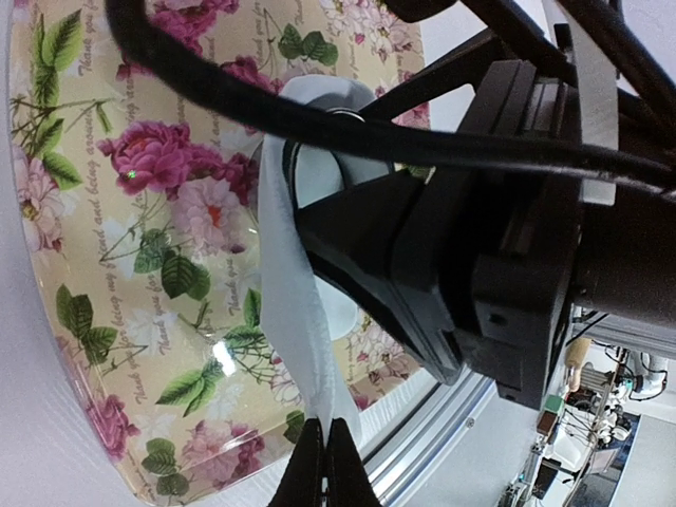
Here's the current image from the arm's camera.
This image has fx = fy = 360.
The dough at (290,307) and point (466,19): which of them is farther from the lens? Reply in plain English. Point (466,19).
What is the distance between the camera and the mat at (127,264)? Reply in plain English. Depth: 0.125m.
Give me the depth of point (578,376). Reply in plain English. Depth: 0.642m.
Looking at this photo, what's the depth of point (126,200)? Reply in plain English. Close to 0.121m.
